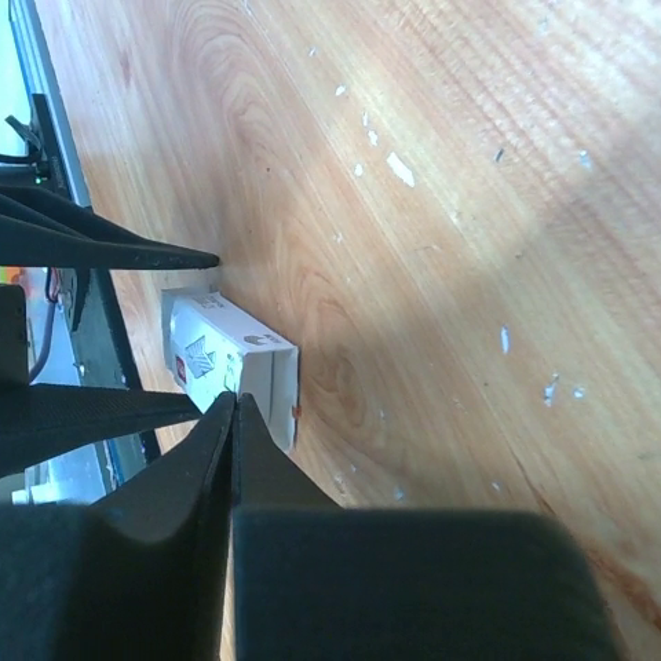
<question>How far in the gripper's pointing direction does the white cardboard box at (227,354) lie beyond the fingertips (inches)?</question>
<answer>0.6</answer>
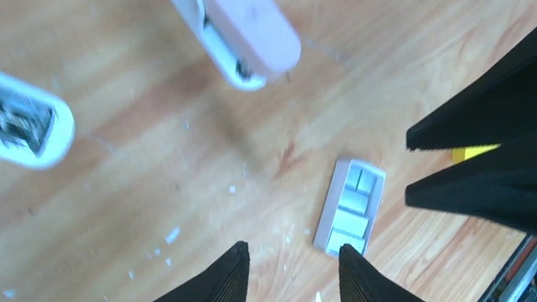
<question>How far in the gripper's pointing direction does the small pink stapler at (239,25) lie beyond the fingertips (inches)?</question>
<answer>3.1</answer>
